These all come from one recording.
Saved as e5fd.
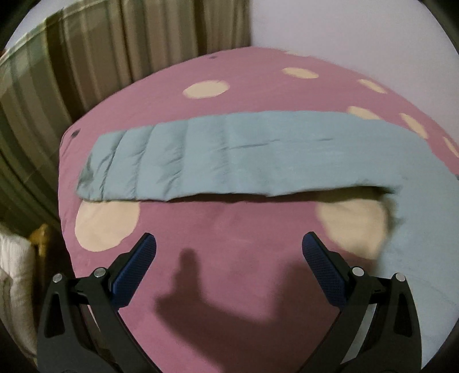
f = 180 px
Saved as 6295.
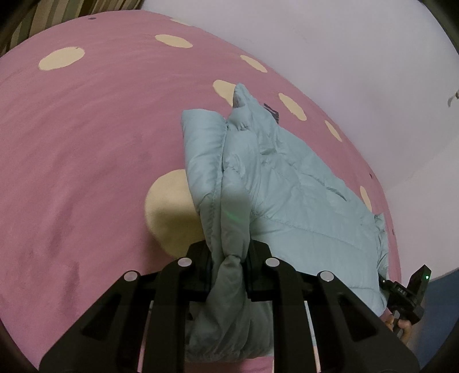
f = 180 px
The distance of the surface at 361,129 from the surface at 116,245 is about 1.046 m.
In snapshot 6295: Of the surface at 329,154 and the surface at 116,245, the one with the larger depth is the surface at 329,154.
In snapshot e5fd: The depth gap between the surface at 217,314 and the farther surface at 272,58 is 0.456 m.
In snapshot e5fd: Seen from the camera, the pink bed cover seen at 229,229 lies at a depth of 0.156 m.
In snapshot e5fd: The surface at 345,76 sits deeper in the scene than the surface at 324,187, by 0.305 m.
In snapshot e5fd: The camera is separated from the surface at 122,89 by 0.487 m.
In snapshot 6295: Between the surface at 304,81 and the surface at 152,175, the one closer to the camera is the surface at 152,175.
